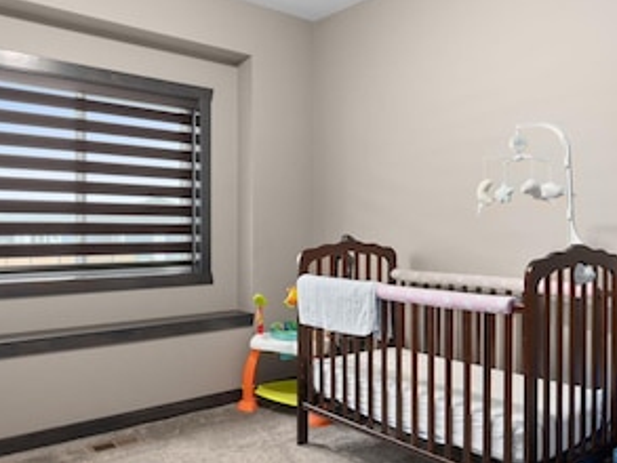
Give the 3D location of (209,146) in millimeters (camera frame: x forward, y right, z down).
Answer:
(3481, -599, -508)

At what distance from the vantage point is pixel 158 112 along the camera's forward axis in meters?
3.32

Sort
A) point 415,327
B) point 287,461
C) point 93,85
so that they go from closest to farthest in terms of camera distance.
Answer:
point 415,327, point 287,461, point 93,85

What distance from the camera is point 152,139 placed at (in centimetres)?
330

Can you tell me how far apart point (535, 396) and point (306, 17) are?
109 inches

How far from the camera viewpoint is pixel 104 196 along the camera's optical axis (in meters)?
3.12

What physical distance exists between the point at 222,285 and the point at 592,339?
2.14 meters

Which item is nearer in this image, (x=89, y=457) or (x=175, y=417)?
(x=89, y=457)

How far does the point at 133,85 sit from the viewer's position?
3154mm

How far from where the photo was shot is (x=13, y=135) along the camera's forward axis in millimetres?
2802

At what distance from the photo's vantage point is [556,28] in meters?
2.54

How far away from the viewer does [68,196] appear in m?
2.99

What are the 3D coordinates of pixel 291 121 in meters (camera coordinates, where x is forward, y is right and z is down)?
(3.69, -0.11, -0.70)

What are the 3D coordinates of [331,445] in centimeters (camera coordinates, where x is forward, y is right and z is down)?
(274, 11, 102)

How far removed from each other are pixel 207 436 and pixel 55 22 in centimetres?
219

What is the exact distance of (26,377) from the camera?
8.68ft

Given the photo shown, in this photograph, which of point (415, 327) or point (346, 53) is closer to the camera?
point (415, 327)

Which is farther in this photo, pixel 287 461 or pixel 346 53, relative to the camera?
pixel 346 53

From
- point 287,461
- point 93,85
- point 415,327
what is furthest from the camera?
point 93,85

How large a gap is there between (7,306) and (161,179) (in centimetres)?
106

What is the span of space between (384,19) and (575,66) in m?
1.19

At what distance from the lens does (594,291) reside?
7.02 feet

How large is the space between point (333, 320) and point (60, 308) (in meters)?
1.46
